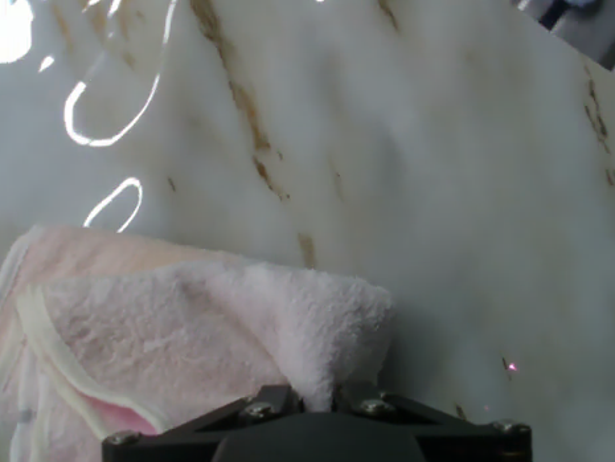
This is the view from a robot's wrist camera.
Question: Of the surface at 119,144 and the cloth at pixel 165,340, which lies nearer to the camera?
Answer: the cloth at pixel 165,340

